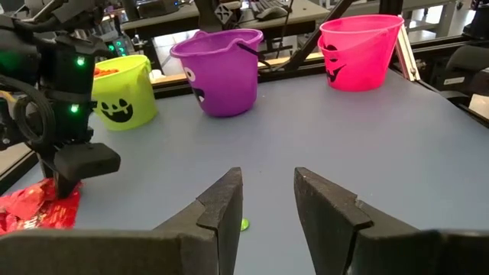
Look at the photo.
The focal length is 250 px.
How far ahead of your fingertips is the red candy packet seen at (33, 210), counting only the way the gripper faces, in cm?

The forward distance from the fingertips along the gripper's axis to the red candy packet seen at (33, 210) is 16.4 cm.

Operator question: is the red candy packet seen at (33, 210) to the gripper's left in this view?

Yep

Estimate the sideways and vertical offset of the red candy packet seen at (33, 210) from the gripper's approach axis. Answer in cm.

The sideways and vertical offset from the gripper's axis to the red candy packet seen at (33, 210) is 28.1 cm left and 13.5 cm down.

